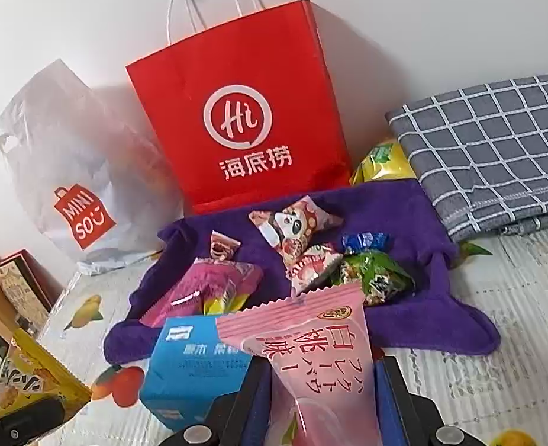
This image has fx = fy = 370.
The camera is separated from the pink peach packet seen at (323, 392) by 4 in.
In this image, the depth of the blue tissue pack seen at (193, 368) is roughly 10 in.
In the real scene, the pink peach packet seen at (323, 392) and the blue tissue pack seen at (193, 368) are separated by 7 in, point to point.
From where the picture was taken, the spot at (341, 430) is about 3 in away.
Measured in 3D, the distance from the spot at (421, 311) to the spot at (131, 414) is 11 in.
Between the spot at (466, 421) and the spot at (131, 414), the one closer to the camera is the spot at (466, 421).
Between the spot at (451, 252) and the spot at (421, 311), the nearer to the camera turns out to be the spot at (421, 311).
